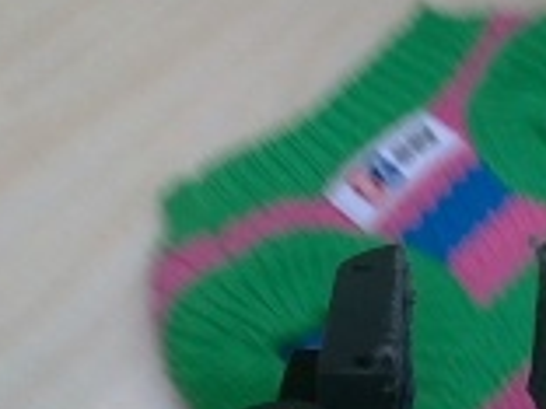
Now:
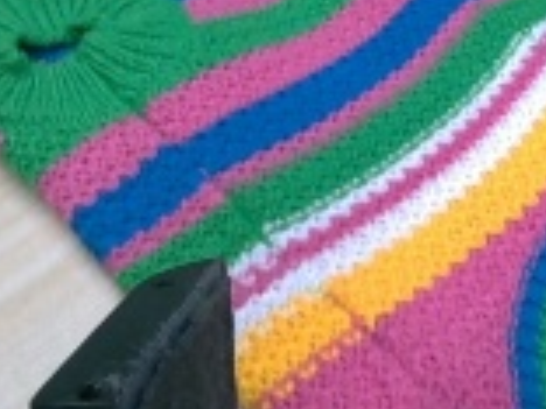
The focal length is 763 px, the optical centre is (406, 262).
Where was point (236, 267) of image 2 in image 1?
out of view
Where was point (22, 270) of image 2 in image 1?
out of view
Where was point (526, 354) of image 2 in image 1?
out of view
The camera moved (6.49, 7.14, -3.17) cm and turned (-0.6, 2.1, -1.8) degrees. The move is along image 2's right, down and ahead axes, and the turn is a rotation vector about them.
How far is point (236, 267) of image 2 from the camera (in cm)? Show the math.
Same point in image 1: out of view, so can't triangulate
Depth by eye ≈ 16.9 cm
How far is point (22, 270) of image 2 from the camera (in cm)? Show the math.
Same point in image 1: out of view, so can't triangulate
Depth by eye ≈ 16.9 cm
